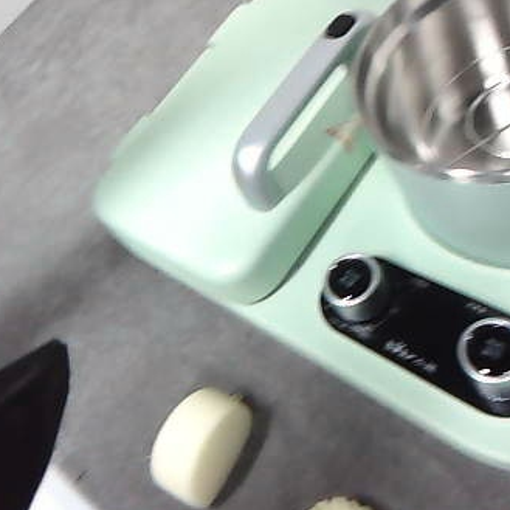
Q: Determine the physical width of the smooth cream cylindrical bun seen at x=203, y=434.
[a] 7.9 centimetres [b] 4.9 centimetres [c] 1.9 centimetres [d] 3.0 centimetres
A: [b]
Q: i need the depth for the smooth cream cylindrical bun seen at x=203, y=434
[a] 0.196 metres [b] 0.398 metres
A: [b]
